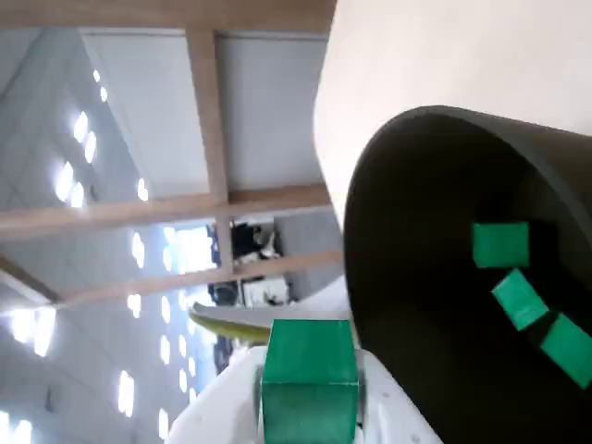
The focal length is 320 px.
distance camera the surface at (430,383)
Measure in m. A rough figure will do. 0.16 m
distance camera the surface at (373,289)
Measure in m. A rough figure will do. 0.19 m
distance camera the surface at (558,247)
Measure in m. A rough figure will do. 0.14 m
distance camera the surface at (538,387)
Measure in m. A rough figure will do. 0.15 m
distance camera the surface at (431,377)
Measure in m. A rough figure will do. 0.16 m
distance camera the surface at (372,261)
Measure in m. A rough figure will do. 0.18 m
